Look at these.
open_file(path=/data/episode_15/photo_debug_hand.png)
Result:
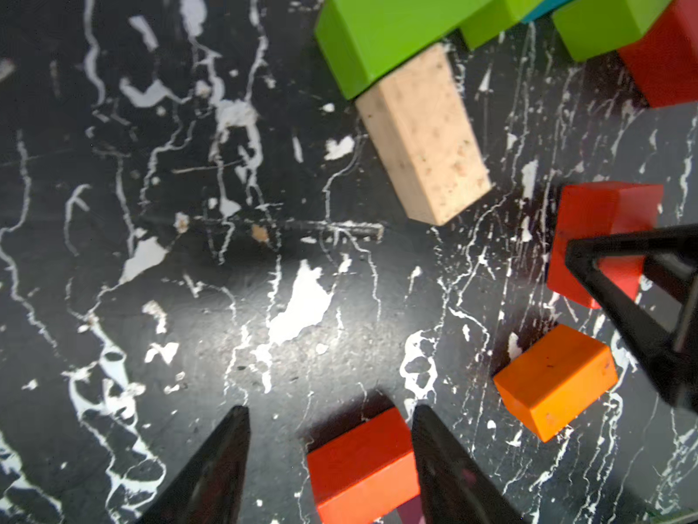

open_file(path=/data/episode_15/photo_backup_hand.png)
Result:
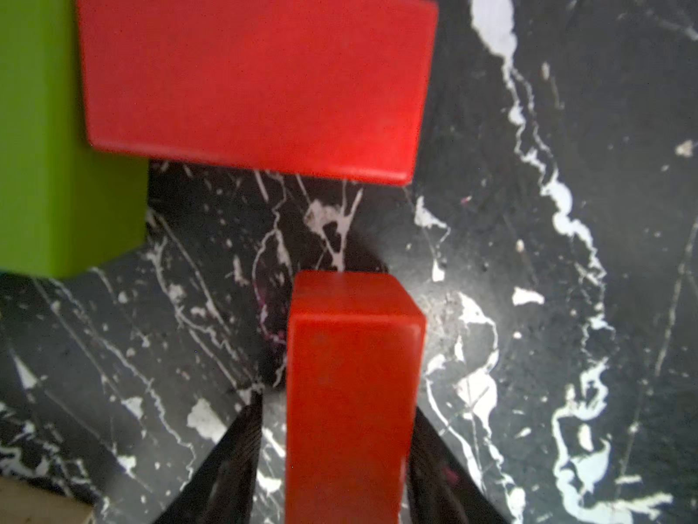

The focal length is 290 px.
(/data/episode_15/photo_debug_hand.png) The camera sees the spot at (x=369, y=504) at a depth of 5.9 in.
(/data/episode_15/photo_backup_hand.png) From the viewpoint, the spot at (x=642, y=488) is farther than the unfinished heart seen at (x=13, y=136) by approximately 3.2 in.
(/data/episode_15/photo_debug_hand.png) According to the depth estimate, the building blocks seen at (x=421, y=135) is 4.5 in from the camera.
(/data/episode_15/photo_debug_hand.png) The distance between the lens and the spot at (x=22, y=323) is 4.5 in.
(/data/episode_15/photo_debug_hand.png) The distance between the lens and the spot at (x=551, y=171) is 6.8 in.
